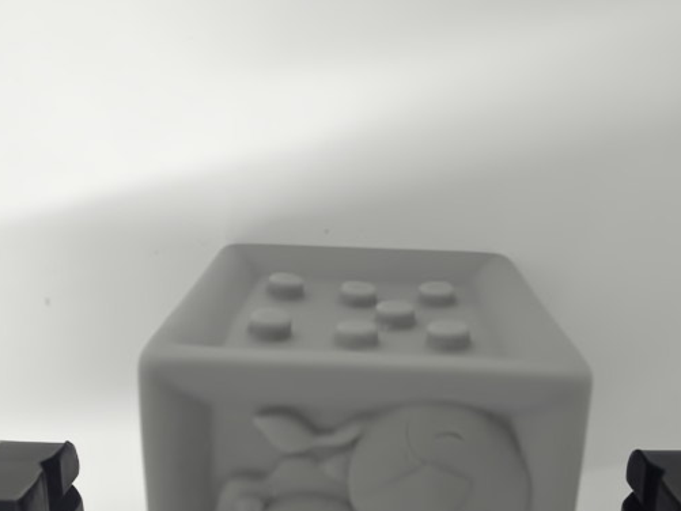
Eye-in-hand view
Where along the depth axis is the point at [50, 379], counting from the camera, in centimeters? Approximately 14.0 centimeters.
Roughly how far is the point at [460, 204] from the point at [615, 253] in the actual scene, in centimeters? Approximately 3.1 centimeters.
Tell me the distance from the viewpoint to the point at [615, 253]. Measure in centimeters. Approximately 12.9 centimeters.
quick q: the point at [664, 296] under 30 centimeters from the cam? Yep.
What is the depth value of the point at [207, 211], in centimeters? Approximately 13.0 centimeters.
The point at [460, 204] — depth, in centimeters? Approximately 12.8 centimeters.
